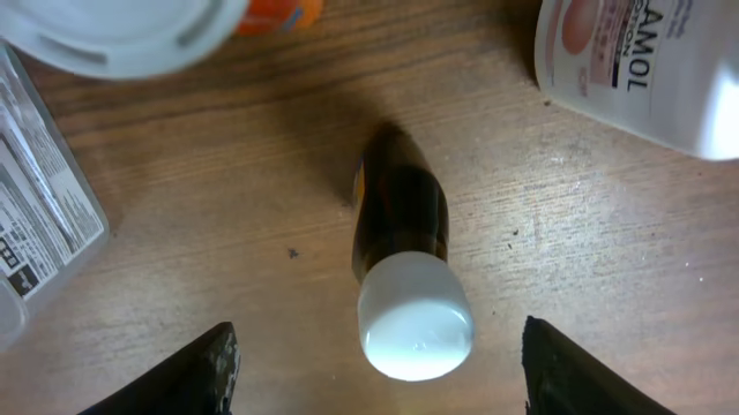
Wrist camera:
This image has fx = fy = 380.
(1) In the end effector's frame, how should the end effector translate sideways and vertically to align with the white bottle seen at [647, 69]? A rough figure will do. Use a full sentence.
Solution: To center the white bottle seen at [647, 69] on the tool axis, the gripper moves 0.08 meters to the right and 0.06 meters up.
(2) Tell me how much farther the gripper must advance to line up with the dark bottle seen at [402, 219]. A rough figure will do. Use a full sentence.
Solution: The approach-axis offset between the TCP and the dark bottle seen at [402, 219] is 0.03 meters.
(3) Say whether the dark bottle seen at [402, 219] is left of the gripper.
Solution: No
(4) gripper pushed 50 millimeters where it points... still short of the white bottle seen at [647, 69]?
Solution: No
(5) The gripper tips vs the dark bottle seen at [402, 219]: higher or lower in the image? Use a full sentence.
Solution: In the image, the gripper tips appear lower than the dark bottle seen at [402, 219].
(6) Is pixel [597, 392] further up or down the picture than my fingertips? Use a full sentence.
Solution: Pixel [597, 392] is further down in the picture.
